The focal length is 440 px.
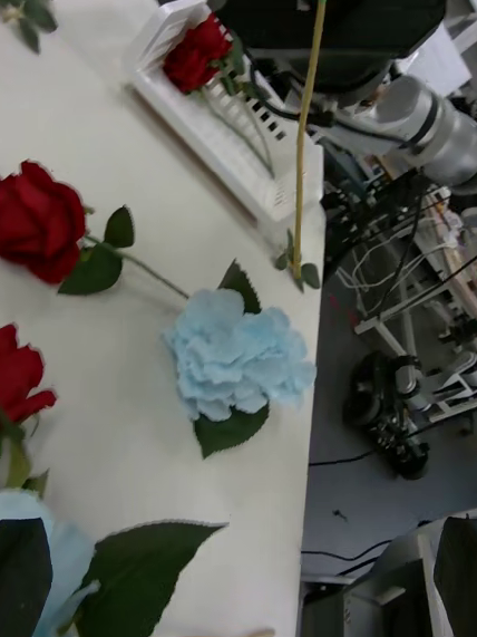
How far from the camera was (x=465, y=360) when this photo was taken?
2.270m

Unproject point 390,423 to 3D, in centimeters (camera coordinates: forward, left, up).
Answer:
(234.7, -82.1, -56.6)

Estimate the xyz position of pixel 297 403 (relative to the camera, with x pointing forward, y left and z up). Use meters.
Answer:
(0.456, -0.061, -0.088)

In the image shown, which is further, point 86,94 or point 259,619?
point 86,94

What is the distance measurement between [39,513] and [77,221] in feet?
0.743

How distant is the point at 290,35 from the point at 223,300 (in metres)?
0.268

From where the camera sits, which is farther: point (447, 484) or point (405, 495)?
point (447, 484)

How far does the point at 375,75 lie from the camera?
28.6cm

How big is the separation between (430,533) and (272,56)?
509 mm

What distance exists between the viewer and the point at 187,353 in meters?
0.433

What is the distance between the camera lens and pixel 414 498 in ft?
8.211

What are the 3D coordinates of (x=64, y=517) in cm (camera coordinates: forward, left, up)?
(30.9, 12.3, -14.0)

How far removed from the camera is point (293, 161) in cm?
91.9

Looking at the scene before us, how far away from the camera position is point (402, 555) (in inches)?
20.05

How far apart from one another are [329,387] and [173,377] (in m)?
2.028

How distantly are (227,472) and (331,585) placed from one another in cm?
34.4

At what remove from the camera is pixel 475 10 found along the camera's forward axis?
4383 millimetres

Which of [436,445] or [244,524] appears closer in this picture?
[244,524]

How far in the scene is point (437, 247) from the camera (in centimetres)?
298.6

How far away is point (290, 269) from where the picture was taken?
803 mm

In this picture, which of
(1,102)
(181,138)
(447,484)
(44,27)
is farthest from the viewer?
(447,484)

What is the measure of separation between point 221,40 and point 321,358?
1928 millimetres

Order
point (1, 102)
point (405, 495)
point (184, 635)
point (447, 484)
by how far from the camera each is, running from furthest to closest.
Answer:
point (447, 484) > point (405, 495) > point (1, 102) > point (184, 635)
